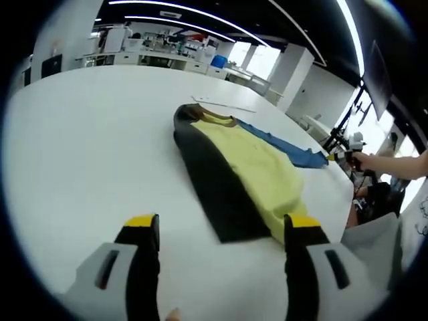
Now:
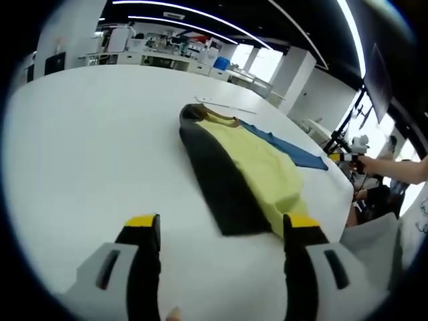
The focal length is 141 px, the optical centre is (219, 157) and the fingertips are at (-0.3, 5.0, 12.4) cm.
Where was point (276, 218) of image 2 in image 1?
[275, 223]
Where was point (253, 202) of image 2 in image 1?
[251, 206]
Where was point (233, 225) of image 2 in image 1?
[231, 232]
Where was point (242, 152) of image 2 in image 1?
[239, 153]
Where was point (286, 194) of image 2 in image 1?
[284, 201]
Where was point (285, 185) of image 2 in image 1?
[283, 188]
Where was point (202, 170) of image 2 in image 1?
[197, 173]
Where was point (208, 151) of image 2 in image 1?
[203, 154]
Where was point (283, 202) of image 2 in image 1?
[281, 209]
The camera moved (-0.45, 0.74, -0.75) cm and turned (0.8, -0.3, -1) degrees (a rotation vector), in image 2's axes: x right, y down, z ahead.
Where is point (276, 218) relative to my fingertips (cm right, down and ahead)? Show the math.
In image 1: (275, 223)
Lens distortion: too large to triangulate
Depth by eye ≈ 16.8 cm
Right of the camera ≈ 7.7 cm
Down from the camera ≈ 8.3 cm
From the fingertips = (right, down, depth) − fingertips = (7.7, 8.3, 16.8) − (-0.3, 5.0, 12.4) = (8.0, 3.3, 4.4) cm
Between the fingers? no
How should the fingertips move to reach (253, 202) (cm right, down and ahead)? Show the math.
In image 1: (251, 206)
Lens distortion: small
Without the rotation = (251, 206) rotated by (-0.8, 0.3, 1) degrees = (251, 209)
Disparity in y = 209 − 202 = 7 px, too small to triangulate
Depth by eye ≈ 18.7 cm
Right of the camera ≈ 4.7 cm
Down from the camera ≈ 6.3 cm
From the fingertips = (right, down, depth) − fingertips = (4.7, 6.3, 18.7) − (-0.3, 5.0, 12.4) = (5.0, 1.3, 6.3) cm
Between the fingers? no
